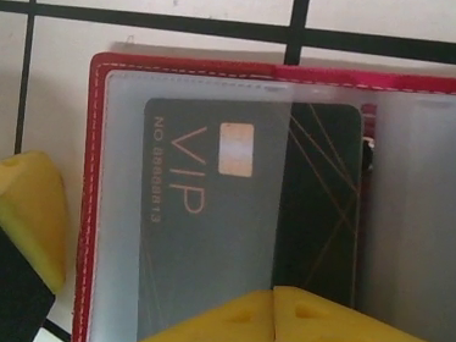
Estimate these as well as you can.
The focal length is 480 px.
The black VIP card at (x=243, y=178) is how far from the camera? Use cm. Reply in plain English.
Roughly 11 centimeters from the viewpoint.
